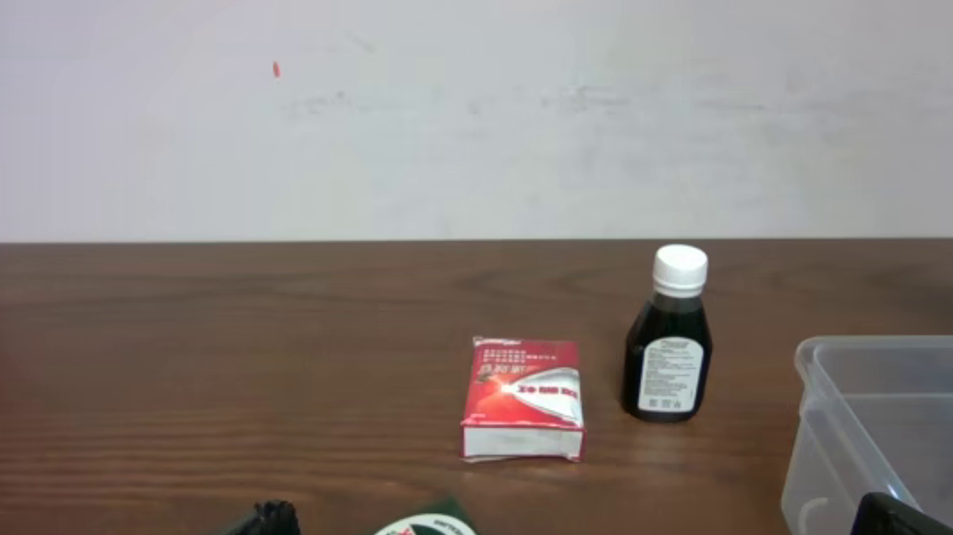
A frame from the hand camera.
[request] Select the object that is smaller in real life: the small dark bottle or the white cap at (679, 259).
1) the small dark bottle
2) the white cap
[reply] 2
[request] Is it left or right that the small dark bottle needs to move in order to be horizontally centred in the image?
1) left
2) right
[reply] 1
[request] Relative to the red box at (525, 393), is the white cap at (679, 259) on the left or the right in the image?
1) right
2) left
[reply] 1
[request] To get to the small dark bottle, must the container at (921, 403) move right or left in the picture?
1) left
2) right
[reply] 1
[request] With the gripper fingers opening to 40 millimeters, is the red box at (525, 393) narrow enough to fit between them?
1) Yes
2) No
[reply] 2
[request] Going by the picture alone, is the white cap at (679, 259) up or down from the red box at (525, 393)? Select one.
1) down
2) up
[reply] 2
